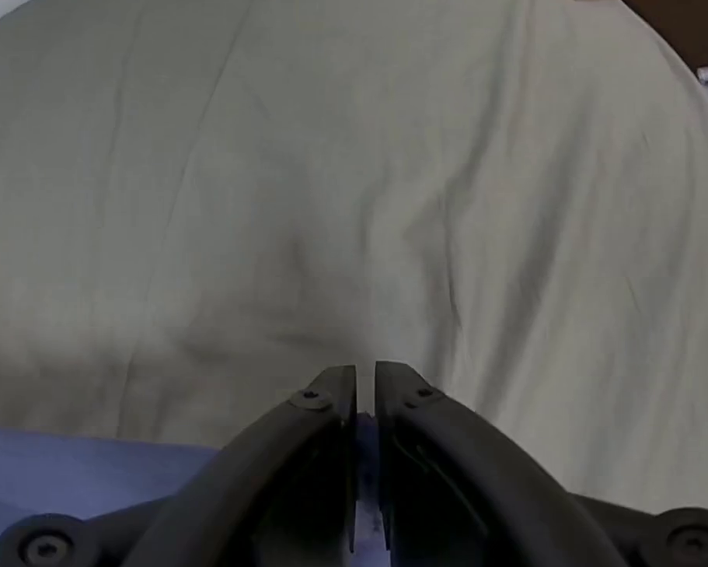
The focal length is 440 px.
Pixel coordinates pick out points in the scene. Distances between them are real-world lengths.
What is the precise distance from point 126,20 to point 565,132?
608mm

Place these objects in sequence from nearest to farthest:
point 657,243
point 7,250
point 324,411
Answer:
point 324,411 < point 657,243 < point 7,250

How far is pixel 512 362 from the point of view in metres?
0.251

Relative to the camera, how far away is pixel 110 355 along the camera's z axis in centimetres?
30.4

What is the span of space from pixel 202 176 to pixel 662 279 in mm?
361

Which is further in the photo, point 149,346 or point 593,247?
point 149,346

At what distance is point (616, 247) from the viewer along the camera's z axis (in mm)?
263

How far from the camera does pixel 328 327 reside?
0.929 feet

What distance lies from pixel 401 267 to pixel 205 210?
0.540ft

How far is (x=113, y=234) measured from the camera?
348 millimetres

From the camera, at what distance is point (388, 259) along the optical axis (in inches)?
11.55

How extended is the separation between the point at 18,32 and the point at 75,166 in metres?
0.591

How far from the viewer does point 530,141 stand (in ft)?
1.006

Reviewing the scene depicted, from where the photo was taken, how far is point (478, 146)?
31.4cm

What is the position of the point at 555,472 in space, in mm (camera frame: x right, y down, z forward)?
(109, 112, 223)

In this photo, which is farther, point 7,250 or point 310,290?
point 7,250

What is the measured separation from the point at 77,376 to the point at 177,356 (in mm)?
95

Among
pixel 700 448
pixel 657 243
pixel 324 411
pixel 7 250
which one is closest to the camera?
pixel 324 411

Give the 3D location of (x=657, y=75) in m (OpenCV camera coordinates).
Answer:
(0.279, -0.174, 0.307)

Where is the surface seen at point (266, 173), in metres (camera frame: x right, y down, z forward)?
(-0.070, -0.086, 0.341)

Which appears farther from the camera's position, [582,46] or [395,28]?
[395,28]

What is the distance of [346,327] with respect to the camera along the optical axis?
0.281 meters

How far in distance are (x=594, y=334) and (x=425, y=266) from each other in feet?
0.384
